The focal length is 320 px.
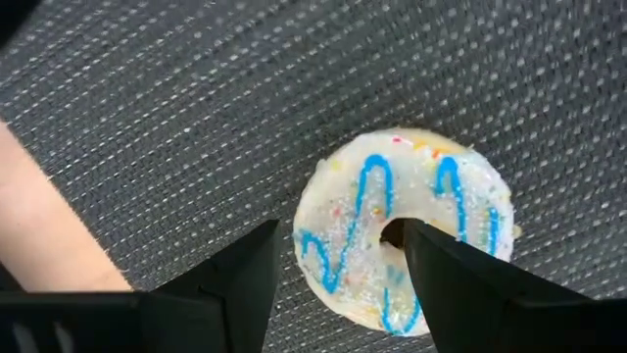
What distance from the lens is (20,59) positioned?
0.450ft

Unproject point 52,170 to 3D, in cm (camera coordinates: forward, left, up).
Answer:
(15.0, 12.6, 0.5)

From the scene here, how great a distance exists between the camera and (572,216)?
13.8 cm

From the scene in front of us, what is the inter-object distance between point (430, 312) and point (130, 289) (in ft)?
0.502

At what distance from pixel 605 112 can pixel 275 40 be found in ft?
0.446

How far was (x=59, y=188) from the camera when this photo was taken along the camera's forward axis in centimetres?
15.3

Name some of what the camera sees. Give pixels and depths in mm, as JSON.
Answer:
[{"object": "white donut", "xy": [328, 211], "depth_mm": 116}, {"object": "mat", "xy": [147, 118], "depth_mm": 140}]

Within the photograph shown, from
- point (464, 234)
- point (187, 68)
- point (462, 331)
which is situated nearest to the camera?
point (462, 331)

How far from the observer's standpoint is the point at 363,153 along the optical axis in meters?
0.113

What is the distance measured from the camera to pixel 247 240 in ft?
0.282

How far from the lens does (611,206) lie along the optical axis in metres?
0.136

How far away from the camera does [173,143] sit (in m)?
0.142

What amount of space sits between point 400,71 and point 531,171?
0.071 m

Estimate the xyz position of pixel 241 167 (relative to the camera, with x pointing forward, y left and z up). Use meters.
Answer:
(0.143, 0.033, 0.006)

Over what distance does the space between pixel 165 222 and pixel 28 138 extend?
0.240 ft

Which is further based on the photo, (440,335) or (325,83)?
(325,83)

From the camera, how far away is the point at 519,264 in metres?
0.146

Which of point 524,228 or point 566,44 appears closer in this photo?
point 566,44
